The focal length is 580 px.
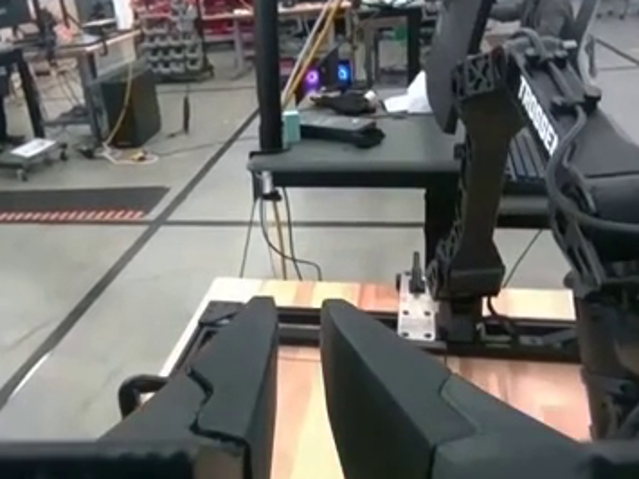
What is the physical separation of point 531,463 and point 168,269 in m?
2.792

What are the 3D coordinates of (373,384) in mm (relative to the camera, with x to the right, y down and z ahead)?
(7, 19, 78)

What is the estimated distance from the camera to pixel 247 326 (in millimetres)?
90

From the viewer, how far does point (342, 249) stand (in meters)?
2.818

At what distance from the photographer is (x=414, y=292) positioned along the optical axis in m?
0.917

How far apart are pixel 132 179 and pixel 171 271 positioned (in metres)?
1.391

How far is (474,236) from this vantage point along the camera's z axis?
730 millimetres

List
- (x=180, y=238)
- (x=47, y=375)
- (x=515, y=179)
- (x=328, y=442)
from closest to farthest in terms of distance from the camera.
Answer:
1. (x=328, y=442)
2. (x=515, y=179)
3. (x=47, y=375)
4. (x=180, y=238)

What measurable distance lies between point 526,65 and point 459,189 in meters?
0.220

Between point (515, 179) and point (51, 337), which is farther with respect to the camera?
point (51, 337)

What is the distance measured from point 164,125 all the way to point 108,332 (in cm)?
303.7

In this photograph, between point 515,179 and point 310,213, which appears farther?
point 310,213

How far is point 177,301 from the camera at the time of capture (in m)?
2.470

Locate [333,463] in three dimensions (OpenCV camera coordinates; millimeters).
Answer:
(14, 247, 657)

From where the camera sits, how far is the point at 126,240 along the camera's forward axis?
303.7 centimetres

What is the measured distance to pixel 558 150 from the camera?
425mm

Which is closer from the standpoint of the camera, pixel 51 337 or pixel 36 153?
pixel 51 337

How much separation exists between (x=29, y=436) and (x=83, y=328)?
584 millimetres

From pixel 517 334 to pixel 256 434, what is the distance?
81.2 cm

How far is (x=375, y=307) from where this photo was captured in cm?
92.4

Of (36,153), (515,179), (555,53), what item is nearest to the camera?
(555,53)

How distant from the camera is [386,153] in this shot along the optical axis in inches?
44.75

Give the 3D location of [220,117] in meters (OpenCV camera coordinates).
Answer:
(-0.873, -1.062, 5.011)
